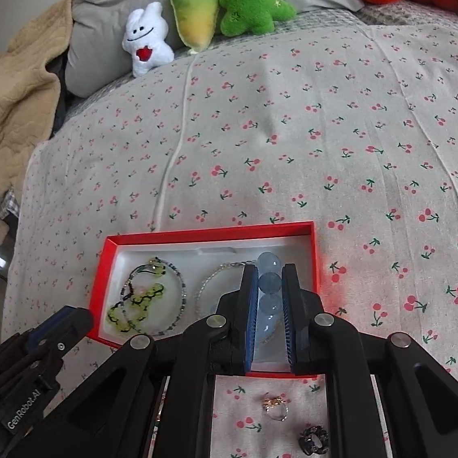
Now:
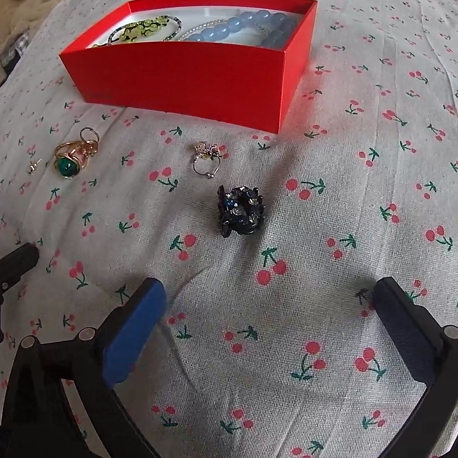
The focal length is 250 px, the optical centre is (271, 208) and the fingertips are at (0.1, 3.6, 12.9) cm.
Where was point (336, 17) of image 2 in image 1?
[325, 166]
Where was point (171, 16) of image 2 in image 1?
[165, 260]
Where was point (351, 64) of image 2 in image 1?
[362, 243]
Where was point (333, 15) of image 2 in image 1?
[320, 162]
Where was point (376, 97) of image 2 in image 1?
[395, 285]
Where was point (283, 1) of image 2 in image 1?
[278, 229]
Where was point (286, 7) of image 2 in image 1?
[283, 231]
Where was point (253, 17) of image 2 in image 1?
[260, 269]
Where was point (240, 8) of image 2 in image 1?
[234, 243]
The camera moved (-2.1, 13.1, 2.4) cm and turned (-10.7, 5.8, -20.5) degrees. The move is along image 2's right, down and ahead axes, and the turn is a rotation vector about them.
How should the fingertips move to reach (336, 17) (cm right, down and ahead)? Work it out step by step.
Same point in image 1: (325, 166)
Lens distortion: too large to triangulate
Estimated depth ≈ 19.5 cm
Right of the camera ≈ 6.7 cm
Down from the camera ≈ -19.6 cm
From the fingertips = (right, down, depth) - fingertips = (6.7, -19.6, 19.5) - (0.1, 3.6, 12.9) = (6.6, -23.2, 6.6) cm
Would the fingertips close on that exact spot? no
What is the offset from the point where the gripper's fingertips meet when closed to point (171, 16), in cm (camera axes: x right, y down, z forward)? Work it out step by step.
Same point in image 1: (165, 260)
Lens distortion: too large to triangulate
Estimated depth ≈ 15.0 cm
Right of the camera ≈ -8.4 cm
Down from the camera ≈ -16.0 cm
From the fingertips = (right, down, depth) - fingertips = (-8.4, -16.0, 15.0) - (0.1, 3.6, 12.9) = (-8.5, -19.6, 2.1) cm
Would the fingertips close on that exact spot? no
